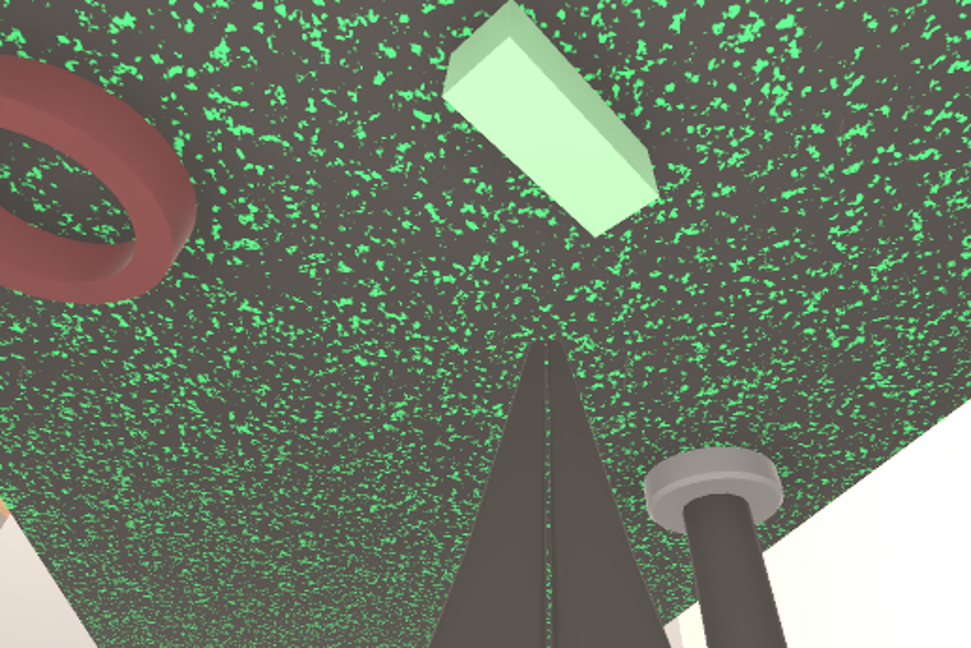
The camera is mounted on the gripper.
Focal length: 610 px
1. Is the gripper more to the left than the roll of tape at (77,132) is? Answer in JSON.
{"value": false}
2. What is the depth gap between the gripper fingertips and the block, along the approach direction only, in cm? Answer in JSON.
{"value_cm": 7.9}
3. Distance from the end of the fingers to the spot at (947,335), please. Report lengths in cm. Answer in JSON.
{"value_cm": 27.1}
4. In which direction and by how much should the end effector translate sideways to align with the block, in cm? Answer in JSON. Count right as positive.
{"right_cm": 0.1}
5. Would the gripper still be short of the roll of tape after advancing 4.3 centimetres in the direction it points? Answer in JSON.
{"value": true}
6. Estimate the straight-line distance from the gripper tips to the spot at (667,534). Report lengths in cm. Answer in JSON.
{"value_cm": 40.1}
